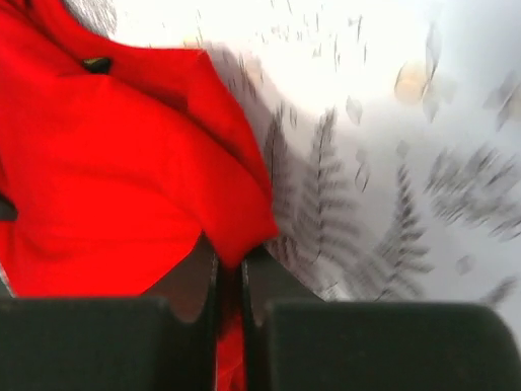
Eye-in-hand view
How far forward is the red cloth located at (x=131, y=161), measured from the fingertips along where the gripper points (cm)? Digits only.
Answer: 3.7
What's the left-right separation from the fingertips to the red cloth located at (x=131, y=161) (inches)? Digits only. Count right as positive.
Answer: -1.8
